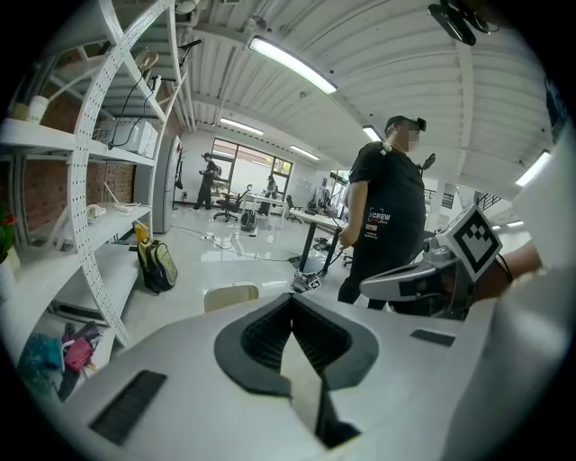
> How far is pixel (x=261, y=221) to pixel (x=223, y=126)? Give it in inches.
Around 139.9 inches, point to point.
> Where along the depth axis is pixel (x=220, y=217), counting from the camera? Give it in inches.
It's roughly 133.1 inches from the lens.
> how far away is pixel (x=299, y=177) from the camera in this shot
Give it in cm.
Depth: 534.6 centimeters.
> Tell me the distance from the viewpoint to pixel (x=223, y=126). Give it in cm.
368.3 centimeters.
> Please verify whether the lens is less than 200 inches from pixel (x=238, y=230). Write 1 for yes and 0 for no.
1
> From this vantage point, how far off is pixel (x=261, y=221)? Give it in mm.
3908 millimeters.
